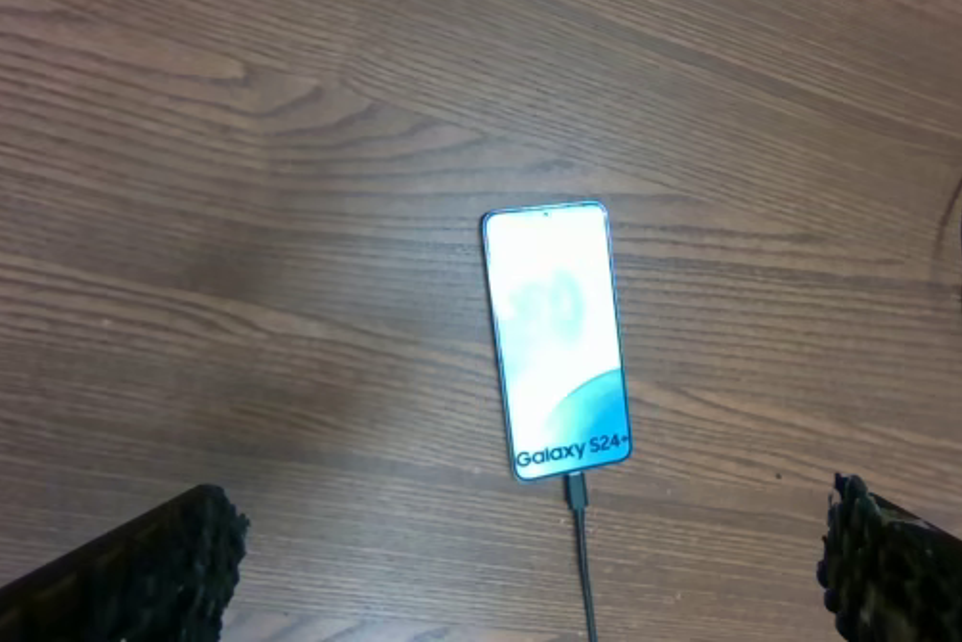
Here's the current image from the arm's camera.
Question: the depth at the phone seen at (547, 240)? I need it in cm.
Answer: 36.0 cm

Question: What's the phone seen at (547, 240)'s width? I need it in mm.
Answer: 75 mm

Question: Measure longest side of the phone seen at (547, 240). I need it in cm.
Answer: 15.5 cm

